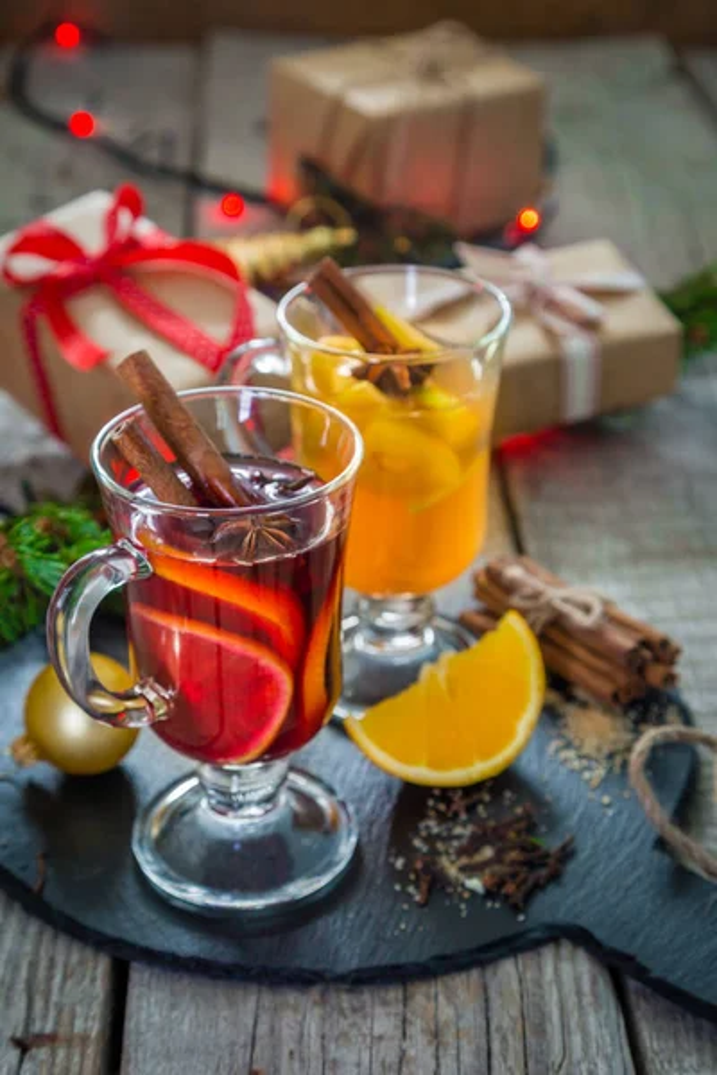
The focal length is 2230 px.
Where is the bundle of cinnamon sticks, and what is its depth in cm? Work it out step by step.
Pixel: (576, 644)
Edge pixels: (474, 577), (674, 685)
Apparent span = sqrt((674 - 474)^2 + (685 - 577)^2) = 227 px
Physical span ≈ 7.1 cm
Distance = focal length * physical span / apparent span = 2230 * 7.1 / 227 = 69.7 cm
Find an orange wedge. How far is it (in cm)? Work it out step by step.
Pixel: (461, 712)
Edge pixels: (379, 765), (542, 658)
Apparent span = sqrt((542 - 379)^2 + (765 - 658)^2) = 195 px
Physical span ≈ 5.8 cm
Distance = focal length * physical span / apparent span = 2230 * 5.8 / 195 = 66.3 cm
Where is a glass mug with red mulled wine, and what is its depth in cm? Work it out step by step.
Pixel: (224, 642)
Edge pixels: (214, 391), (235, 911)
Apparent span = sqrt((235 - 214)^2 + (911 - 391)^2) = 520 px
Physical span ≈ 14.2 cm
Distance = focal length * physical span / apparent span = 2230 * 14.2 / 520 = 60.9 cm
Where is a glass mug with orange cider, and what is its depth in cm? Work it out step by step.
Pixel: (402, 452)
Edge pixels: (402, 266), (402, 688)
Apparent span = 688 - 266 = 422 px
Physical span ≈ 13.1 cm
Distance = focal length * physical span / apparent span = 2230 * 13.1 / 422 = 69.2 cm
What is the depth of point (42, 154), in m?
1.149
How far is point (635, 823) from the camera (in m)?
0.652
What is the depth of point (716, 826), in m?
0.653
